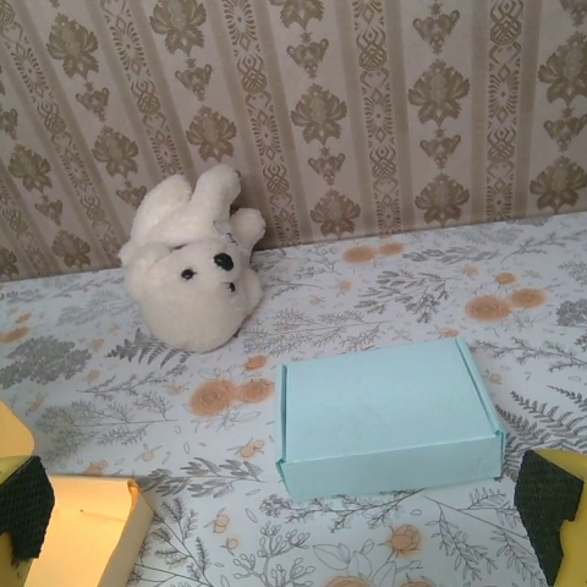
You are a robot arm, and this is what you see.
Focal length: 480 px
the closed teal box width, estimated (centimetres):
15
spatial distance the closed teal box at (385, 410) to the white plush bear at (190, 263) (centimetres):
24
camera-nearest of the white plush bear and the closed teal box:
closed teal box
